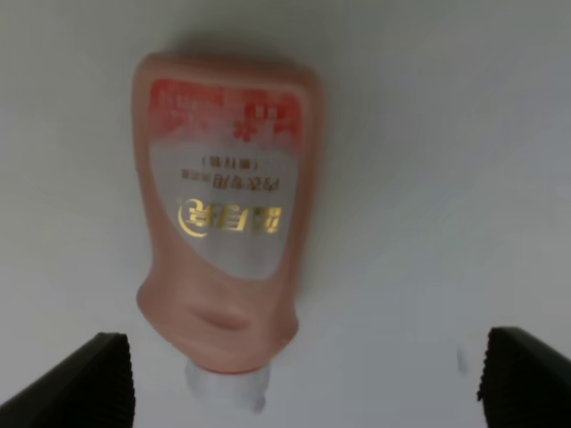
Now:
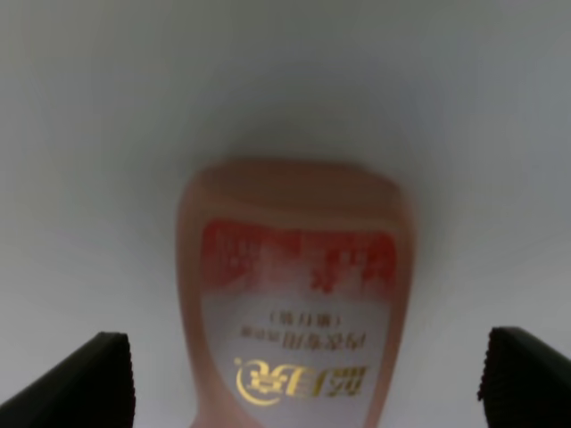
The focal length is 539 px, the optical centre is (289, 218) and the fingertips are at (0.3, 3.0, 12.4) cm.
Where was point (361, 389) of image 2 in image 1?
[278, 228]
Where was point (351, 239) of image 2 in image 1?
[264, 96]
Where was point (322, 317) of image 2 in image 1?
[243, 162]
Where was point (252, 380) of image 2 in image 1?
[191, 215]
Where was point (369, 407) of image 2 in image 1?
[286, 246]
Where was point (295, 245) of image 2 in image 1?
[219, 99]
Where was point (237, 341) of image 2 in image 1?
[178, 183]
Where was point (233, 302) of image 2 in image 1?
[174, 148]
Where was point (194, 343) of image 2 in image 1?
[145, 189]
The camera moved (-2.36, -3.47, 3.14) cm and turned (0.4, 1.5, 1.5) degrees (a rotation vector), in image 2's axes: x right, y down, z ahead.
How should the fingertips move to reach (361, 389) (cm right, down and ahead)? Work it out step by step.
Match in image 1: (278, 228)
Lens distortion: small
Corrected for the turn = (278, 228) rotated by (-0.4, -1.5, -1.5) degrees = (264, 232)
Disparity in y = 232 - 389 = -157 px
Pixels from centre = 232 - 218 = 14 px
Depth = (focal length * move down - pixels from centre * move ahead) / disparity = (539 * (-3.47) - 14 * 3.14) / (-157) = (-1870.33 - 43.96) / (-157) = -1914.29 / (-157) = 12.2 cm
Right of the camera = (x - centre x) * depth / focal length = (361 - 289) * 12.2 / 539 = 1.6 cm
Down from the camera = (y - centre y) * depth / focal length = (389 - 218) * 12.2 / 539 = 3.9 cm
Offset = (right, down, depth) - fingertips = (1.6, 3.9, 12.2) - (0.3, 3.0, 12.4) = (1.3, 0.9, -0.2) cm
Between the fingers? yes
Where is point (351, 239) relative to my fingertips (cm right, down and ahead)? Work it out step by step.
Match in image 1: (264, 96)
Lens distortion: small
Corrected for the turn = (264, 96) rotated by (-0.4, -1.5, -1.5) degrees = (247, 101)
Disparity in y = 101 - 239 = -138 px
Pixels from centre = 101 - 218 = -117 px
Depth = (focal length * move down - pixels from centre * move ahead) / disparity = (539 * (-3.47) - (-117) * 3.14) / (-138) = (-1870.33 - (-367.38)) / (-138) = -1502.95 / (-138) = 10.9 cm
Right of the camera = (x - centre x) * depth / focal length = (351 - 289) * 10.9 / 539 = 1.3 cm
Down from the camera = (y - centre y) * depth / focal length = (239 - 218) * 10.9 / 539 = 0.4 cm
Offset = (right, down, depth) - fingertips = (1.3, 0.4, 10.9) - (0.3, 3.0, 12.4) = (1.0, -2.6, -1.5) cm
Between the fingers? no
